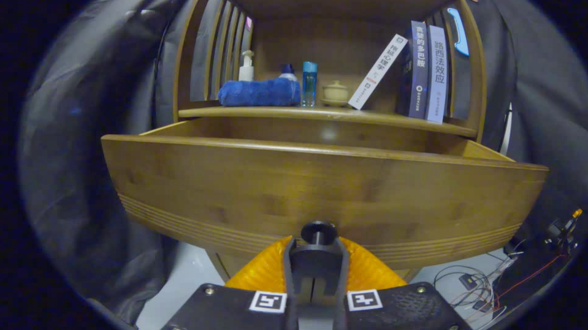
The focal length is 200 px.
depth to the folded blue towel @ (259,92): 15 in
depth to the pump bottle @ (247,66): 20 in
depth to the blue bottle @ (310,84): 20 in
depth to pixel (390,35): 18 in
depth to pixel (317,50): 21 in
depth to the small lidded jar @ (336,93): 19 in
camera-to-pixel (462,188) distance: 5 in
larger camera distance pixel (373,62) or pixel (214,287): pixel (373,62)
